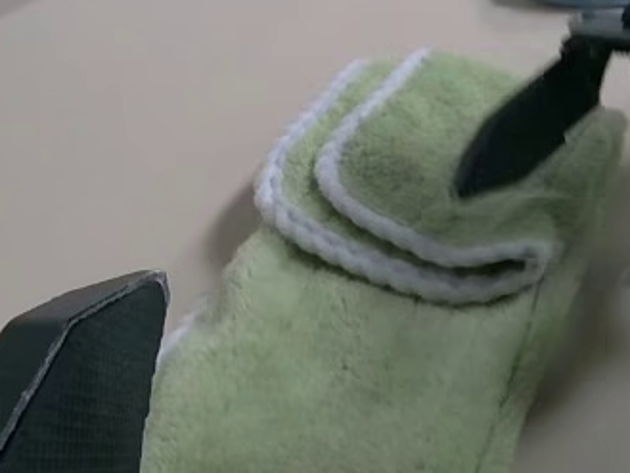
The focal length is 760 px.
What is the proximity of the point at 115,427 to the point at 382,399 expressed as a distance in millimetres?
147

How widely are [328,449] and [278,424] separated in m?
0.016

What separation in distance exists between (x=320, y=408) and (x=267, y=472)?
0.027 meters

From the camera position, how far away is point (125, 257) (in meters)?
0.291

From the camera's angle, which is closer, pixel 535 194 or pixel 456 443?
pixel 456 443

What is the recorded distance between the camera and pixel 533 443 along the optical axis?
21.0cm

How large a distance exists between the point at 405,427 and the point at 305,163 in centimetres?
12.2

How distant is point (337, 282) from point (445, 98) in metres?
0.107

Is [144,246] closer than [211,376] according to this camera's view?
No

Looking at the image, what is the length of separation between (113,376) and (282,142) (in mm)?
234

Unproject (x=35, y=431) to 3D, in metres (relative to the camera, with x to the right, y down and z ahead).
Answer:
(-0.024, 0.017, 0.067)

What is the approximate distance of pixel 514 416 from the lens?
0.714 ft

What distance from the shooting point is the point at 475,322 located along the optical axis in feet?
0.807

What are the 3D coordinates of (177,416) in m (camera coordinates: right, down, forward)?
(-0.039, 0.051, 0.215)

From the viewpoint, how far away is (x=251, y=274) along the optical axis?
26.1cm

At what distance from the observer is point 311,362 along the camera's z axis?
0.236m

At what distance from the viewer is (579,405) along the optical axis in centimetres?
22.0

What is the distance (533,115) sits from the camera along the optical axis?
0.255 metres

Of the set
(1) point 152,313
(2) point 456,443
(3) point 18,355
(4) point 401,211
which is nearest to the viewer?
(3) point 18,355

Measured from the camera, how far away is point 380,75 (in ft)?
1.130

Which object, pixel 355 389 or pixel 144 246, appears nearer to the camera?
pixel 355 389

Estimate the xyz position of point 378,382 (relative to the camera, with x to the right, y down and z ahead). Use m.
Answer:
(0.019, 0.044, 0.229)

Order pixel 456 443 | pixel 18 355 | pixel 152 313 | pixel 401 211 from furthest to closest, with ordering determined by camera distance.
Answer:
pixel 401 211
pixel 456 443
pixel 152 313
pixel 18 355
